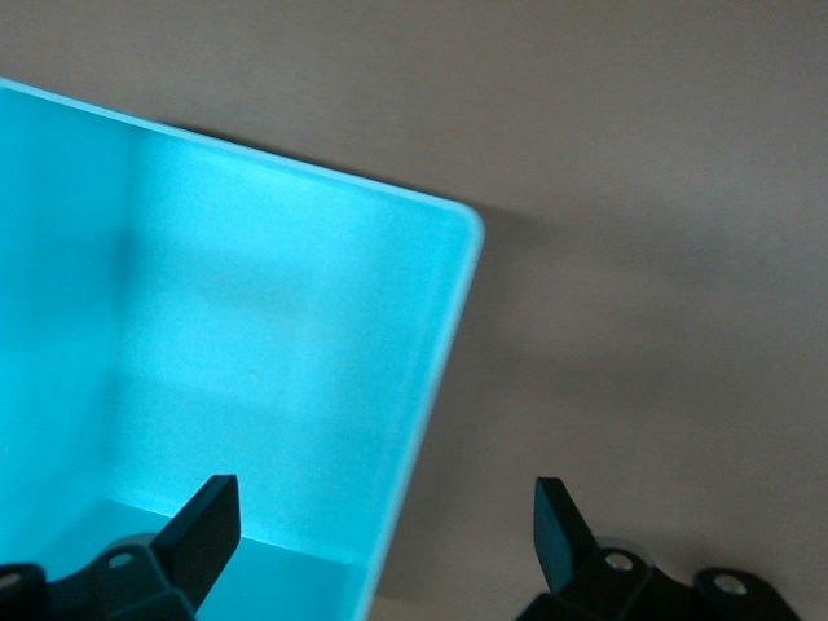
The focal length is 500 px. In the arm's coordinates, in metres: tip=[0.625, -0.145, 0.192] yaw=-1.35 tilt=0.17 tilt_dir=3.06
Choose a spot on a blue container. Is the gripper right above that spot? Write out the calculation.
Blue container: pixel (220, 307)
Going straight down, the gripper lands at: (417, 335)
Gap right in the picture ≈ -0.140 m
Gap up in the picture ≈ 0.021 m
Picture right, in the arm's axes = (cos(yaw), sin(yaw)) = (cos(-1.35), sin(-1.35)) = (0.219, -0.976)
Picture up, in the arm's axes = (-sin(yaw), cos(yaw)) = (0.976, 0.219)
Move = gap right × picture right + gap up × picture up = -0.140 × (0.219, -0.976) + 0.021 × (0.976, 0.219) = (-0.010, 0.141) m
New position = tip + move = (0.625, -0.145) + (-0.010, 0.141) = (0.615, -0.004) m
Length of the move = √((-0.010)² + 0.141²) = 0.141 m
Lined up (within 0.02 m)? 0.141 ≥ 0.02, so no
